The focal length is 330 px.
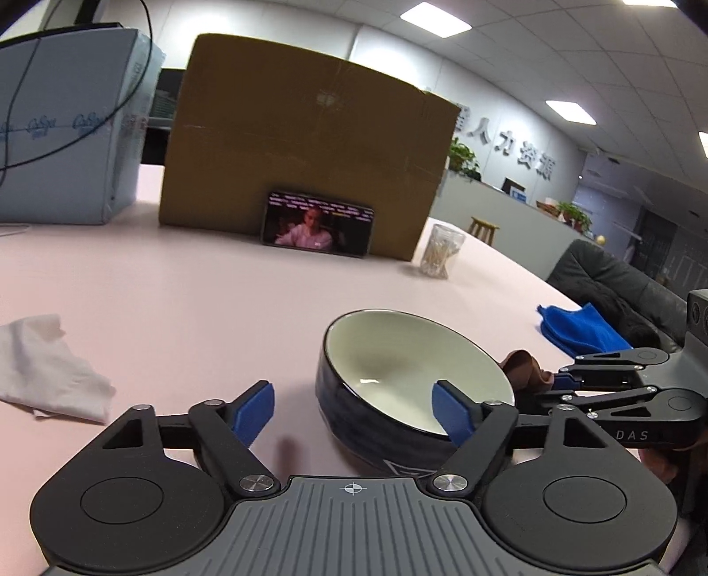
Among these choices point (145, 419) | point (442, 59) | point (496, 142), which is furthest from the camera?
point (496, 142)

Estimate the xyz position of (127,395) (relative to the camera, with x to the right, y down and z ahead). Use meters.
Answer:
(-0.133, 0.051, 0.154)

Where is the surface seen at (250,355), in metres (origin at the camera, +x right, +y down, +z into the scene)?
(-0.075, 0.034, 0.227)

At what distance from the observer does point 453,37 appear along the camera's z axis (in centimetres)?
275.3

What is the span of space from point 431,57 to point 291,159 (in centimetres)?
449.7

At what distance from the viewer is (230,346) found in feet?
0.75

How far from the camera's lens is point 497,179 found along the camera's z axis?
14.927 ft

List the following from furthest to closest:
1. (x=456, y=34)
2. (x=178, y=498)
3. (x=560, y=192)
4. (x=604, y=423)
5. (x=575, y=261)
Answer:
(x=560, y=192), (x=456, y=34), (x=575, y=261), (x=604, y=423), (x=178, y=498)

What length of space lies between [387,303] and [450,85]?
4.68 m

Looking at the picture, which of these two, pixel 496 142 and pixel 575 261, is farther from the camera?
pixel 496 142

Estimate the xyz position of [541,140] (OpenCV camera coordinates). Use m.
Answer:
(3.132, -2.797, 4.377)

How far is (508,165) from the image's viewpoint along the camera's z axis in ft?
14.73

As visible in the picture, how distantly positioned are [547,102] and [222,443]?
5308mm

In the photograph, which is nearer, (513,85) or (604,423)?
(604,423)

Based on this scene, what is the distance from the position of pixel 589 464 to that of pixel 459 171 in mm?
3249

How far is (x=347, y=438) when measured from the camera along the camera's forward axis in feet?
0.45

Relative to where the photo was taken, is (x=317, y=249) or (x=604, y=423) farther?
(x=317, y=249)

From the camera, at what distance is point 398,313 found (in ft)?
0.67

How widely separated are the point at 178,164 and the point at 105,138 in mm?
118

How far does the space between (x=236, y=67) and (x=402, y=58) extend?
14.036 ft

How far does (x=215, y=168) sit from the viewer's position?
0.39 m

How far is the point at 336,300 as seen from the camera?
0.34 metres

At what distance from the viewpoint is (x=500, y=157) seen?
4.39 meters
